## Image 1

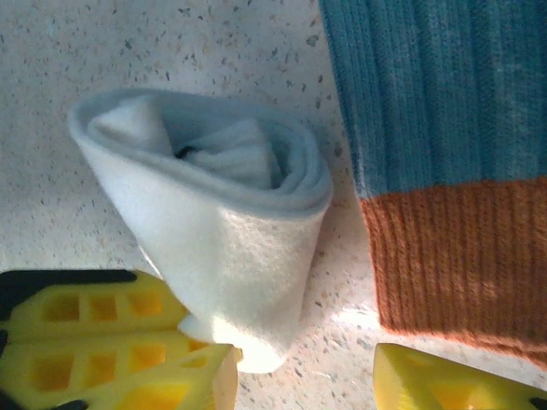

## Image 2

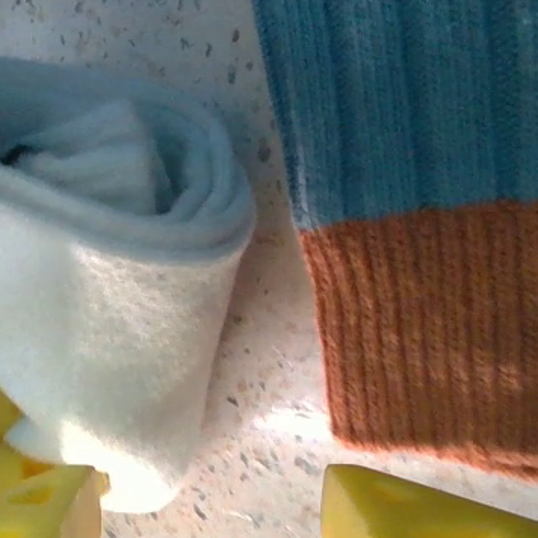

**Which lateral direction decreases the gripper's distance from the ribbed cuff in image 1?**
right

